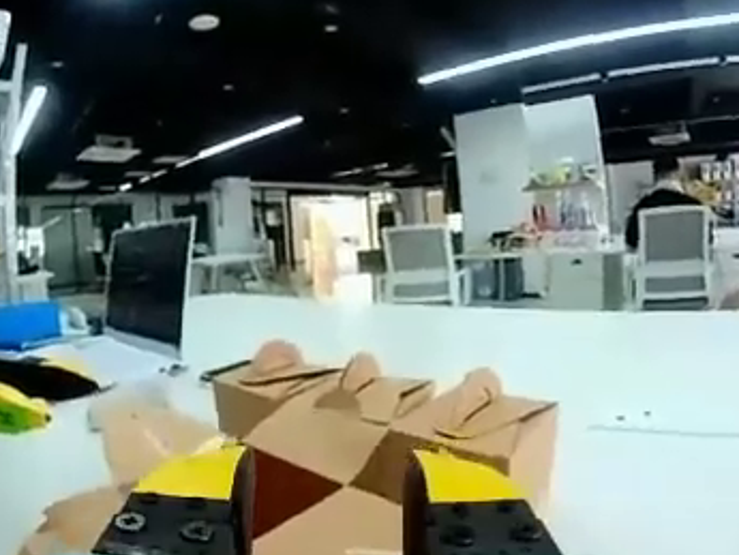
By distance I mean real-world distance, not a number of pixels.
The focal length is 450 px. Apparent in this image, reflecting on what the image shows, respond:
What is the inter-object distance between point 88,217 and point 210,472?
5843mm

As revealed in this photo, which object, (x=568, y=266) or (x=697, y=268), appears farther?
(x=568, y=266)

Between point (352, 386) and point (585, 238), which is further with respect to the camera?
point (585, 238)

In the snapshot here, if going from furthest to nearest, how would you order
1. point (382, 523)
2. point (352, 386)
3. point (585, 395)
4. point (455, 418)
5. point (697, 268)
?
point (697, 268) → point (585, 395) → point (352, 386) → point (455, 418) → point (382, 523)

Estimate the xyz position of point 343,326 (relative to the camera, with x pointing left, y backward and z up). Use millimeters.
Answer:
(59, -1052, -115)

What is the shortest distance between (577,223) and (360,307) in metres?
2.921

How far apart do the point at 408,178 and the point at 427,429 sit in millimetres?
5352

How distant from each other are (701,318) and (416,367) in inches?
24.24

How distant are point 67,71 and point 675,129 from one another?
266.45 inches

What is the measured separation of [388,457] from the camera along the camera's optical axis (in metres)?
0.286

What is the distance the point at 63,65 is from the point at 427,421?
13.599ft

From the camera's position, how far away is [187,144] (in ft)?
16.521

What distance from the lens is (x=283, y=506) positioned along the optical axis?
0.846 feet

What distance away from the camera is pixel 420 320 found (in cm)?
105.0

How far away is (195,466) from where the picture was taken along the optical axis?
0.093 metres

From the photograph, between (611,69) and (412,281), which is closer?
(412,281)

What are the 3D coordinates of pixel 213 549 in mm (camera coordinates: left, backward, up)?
(25, -64, -47)

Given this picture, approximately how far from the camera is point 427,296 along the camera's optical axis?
283.4 centimetres

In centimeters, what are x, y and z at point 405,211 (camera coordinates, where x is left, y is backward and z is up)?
(-44.7, -543.7, 80.1)

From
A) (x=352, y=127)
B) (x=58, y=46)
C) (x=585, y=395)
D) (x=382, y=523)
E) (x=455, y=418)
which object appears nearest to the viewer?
(x=382, y=523)

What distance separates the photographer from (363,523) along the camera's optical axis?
0.596 ft

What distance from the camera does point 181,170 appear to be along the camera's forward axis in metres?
5.201

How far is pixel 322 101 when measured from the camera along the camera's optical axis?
4.556 meters
